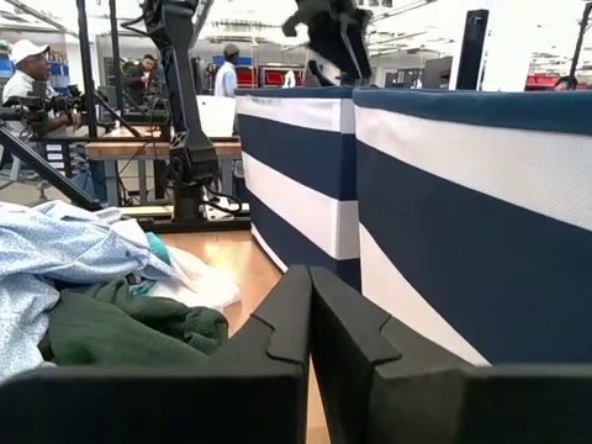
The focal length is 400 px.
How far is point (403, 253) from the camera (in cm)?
23.7
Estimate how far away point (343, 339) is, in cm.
7.0
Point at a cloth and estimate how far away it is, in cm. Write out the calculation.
Location: (112, 328)
Opposite edges: (50, 321), (227, 323)
Apparent size = sqrt((227 - 50)^2 + (323 - 321)^2) = 177 px
Physical size ≈ 15.7 cm
Depth = focal length * physical size / apparent size = 400 * 15.7 / 177 = 35.5 cm
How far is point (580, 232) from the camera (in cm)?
10.6
